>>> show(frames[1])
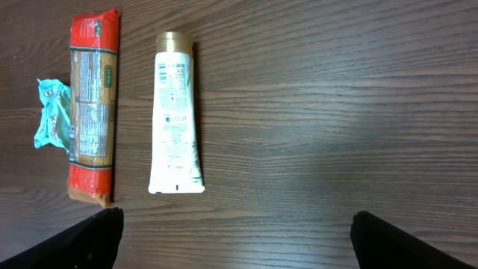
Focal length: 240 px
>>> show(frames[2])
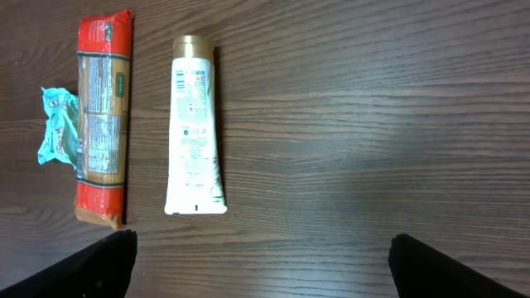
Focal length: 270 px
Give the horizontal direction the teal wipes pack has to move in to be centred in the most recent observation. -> Right.
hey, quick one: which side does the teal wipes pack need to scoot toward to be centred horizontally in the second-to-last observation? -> Right.
